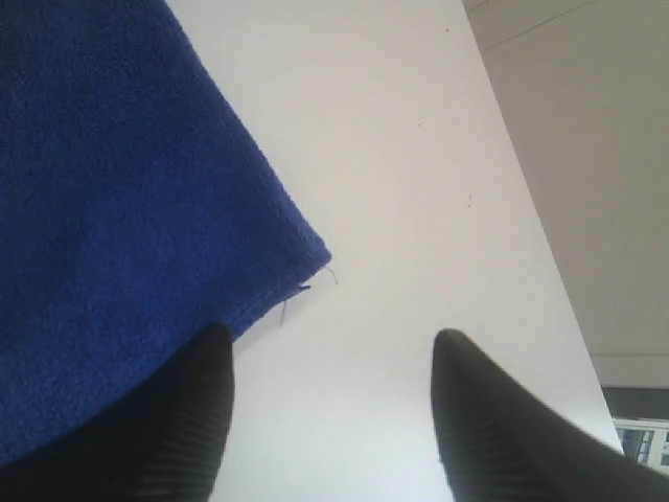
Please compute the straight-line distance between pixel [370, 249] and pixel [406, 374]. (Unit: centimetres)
6.3
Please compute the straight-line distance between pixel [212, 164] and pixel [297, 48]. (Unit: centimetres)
8.6
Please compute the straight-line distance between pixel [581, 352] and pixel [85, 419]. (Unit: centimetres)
37.1
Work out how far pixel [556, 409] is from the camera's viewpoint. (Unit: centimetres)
35.2
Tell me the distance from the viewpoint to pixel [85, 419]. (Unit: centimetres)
14.1
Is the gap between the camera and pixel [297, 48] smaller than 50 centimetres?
Yes
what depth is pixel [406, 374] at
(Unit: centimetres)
24.9
